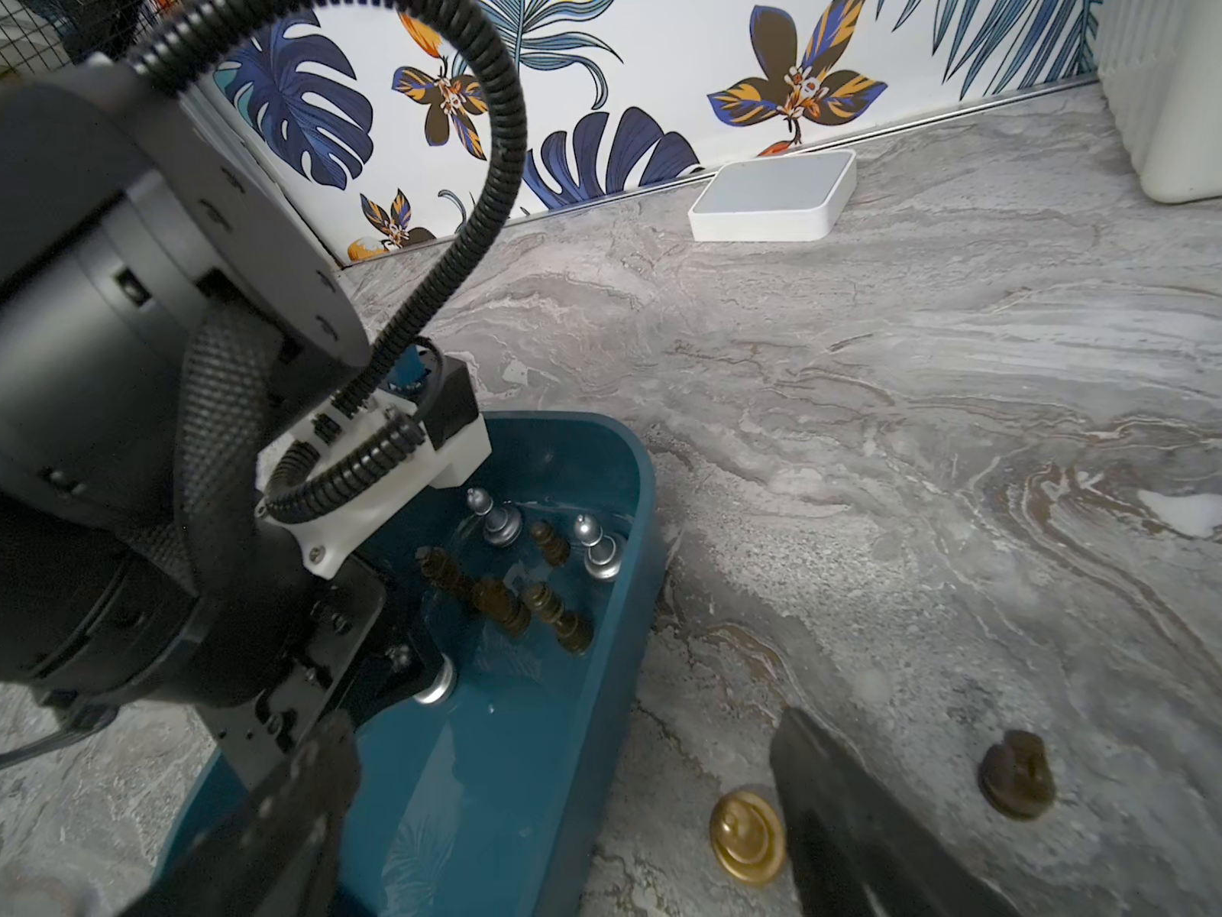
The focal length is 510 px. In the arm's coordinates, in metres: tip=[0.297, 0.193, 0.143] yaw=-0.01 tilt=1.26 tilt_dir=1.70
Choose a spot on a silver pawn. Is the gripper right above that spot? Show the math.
Silver pawn: at (502, 517)
Spot straight below the gripper: (709, 852)
Gap right in the picture ≈ -0.096 m
Gap up in the picture ≈ 0.156 m
Picture right, in the arm's axes = (cos(yaw), sin(yaw)) = (cos(-0.01), sin(-0.01)) = (1.000, -0.010)
Picture up, in the arm's axes = (-sin(yaw), cos(yaw)) = (0.010, 1.000)
Move = gap right × picture right + gap up × picture up = -0.096 × (1.000, -0.010) + 0.156 × (0.010, 1.000) = (-0.094, 0.157) m
Target = tip + move = (0.297, 0.193) + (-0.094, 0.157) = (0.203, 0.350) m
Distance to move = √((-0.094)² + 0.157²) = 0.183 m
Lined up (within 0.02 m)? 0.183 ≥ 0.02, so no
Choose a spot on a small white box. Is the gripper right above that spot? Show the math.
Small white box: at (777, 199)
Spot straight below the gripper: (709, 852)
Gap right in the picture ≈ 0.118 m
Gap up in the picture ≈ 0.351 m
Picture right, in the arm's axes = (cos(yaw), sin(yaw)) = (cos(-0.01), sin(-0.01)) = (1.000, -0.010)
Picture up, in the arm's axes = (-sin(yaw), cos(yaw)) = (0.010, 1.000)
Move = gap right × picture right + gap up × picture up = 0.118 × (1.000, -0.010) + 0.351 × (0.010, 1.000) = (0.122, 0.350) m
Target = tip + move = (0.297, 0.193) + (0.122, 0.350) = (0.419, 0.543) m
Distance to move = √(0.122² + 0.350²) = 0.371 m
Lined up (within 0.02 m)? 0.371 ≥ 0.02, so no
